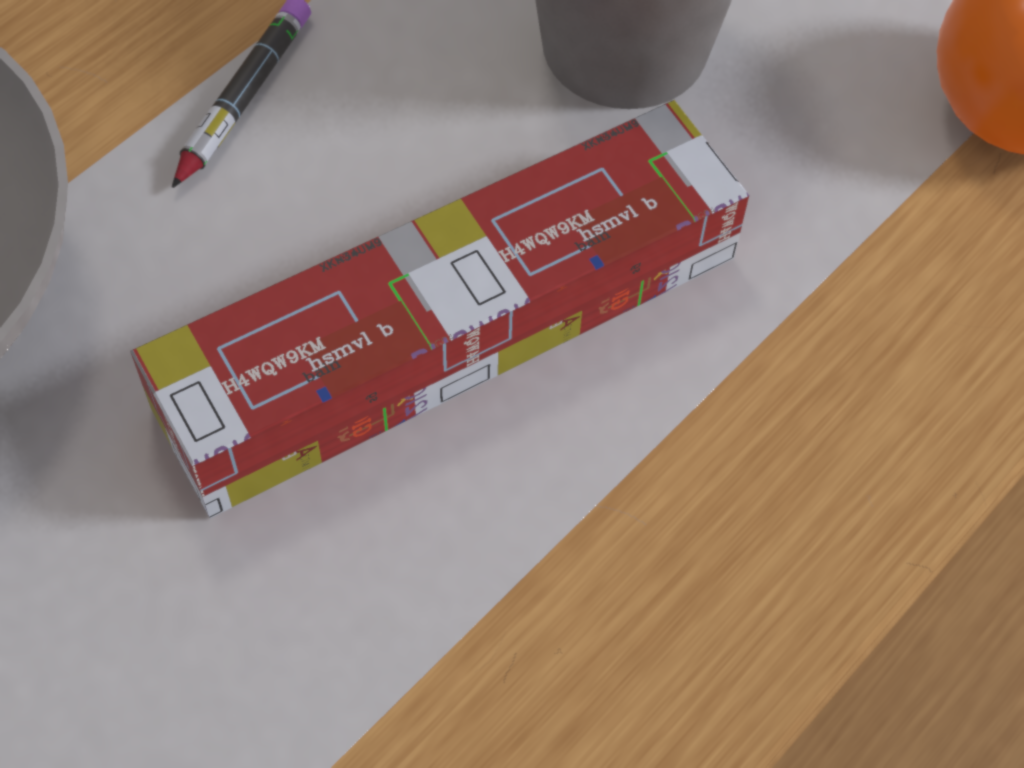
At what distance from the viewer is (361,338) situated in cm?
52.4

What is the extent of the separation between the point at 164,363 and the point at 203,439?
0.030 metres

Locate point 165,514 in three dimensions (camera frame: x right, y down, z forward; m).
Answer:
(-0.111, 0.042, 0.536)

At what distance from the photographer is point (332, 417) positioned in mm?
524

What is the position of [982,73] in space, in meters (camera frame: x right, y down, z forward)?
(0.161, -0.106, 0.571)

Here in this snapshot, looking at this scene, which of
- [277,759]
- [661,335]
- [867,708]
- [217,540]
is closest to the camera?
[277,759]

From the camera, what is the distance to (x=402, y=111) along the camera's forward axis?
0.617 m

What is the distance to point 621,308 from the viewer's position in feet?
1.875

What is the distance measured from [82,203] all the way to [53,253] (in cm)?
7.5

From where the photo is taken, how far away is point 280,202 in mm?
596

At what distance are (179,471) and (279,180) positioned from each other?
119 mm

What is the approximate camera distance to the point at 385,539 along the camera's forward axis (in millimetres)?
534

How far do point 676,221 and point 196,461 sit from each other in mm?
173

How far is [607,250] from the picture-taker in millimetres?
541

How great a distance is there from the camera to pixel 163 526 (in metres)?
0.534

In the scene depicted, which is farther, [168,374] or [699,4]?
[699,4]

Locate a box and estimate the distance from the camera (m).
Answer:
(439, 305), 0.530 m

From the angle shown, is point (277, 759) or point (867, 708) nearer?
point (277, 759)
